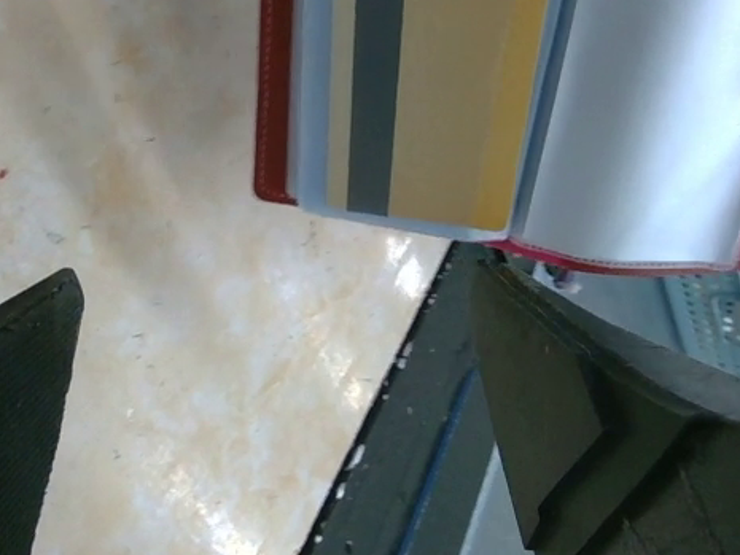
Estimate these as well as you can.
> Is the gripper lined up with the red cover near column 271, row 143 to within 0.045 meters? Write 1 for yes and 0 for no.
1
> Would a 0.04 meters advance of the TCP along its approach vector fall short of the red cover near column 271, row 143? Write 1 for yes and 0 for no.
1
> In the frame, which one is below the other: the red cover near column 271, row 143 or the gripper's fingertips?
the gripper's fingertips
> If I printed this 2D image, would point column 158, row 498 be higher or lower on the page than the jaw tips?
lower
